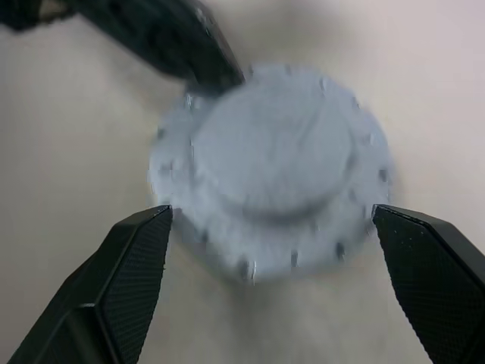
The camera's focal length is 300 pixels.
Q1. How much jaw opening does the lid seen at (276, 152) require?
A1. 8 centimeters

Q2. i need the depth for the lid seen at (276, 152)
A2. 11 centimeters

